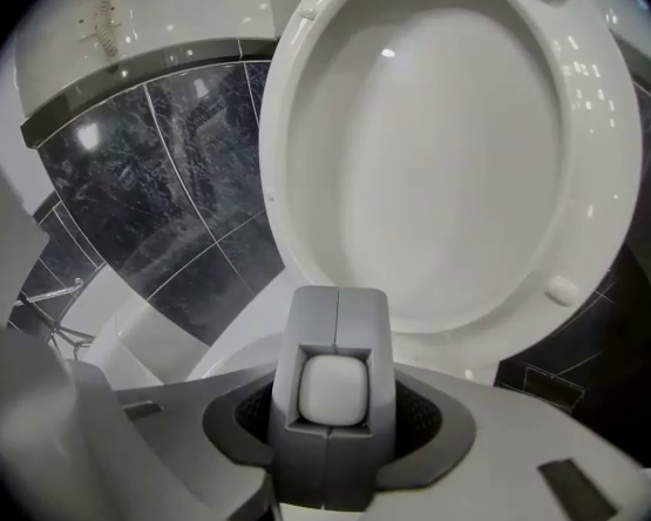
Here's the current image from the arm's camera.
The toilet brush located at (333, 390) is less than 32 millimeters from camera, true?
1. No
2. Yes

1

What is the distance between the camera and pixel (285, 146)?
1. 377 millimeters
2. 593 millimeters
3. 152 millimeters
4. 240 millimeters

3

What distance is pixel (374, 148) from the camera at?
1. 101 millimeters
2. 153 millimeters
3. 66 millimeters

2

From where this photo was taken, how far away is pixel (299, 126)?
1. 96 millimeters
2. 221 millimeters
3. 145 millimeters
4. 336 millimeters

3

